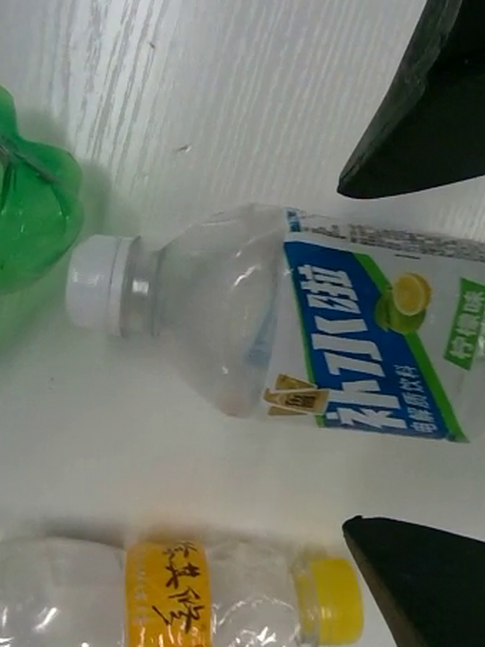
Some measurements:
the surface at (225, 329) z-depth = 0.158m
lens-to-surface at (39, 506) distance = 0.228m
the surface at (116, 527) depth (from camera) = 0.231m
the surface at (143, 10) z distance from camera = 0.197m
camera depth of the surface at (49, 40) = 0.197m
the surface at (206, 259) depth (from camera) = 0.163m
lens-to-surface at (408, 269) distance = 0.156m
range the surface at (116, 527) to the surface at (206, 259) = 0.129m
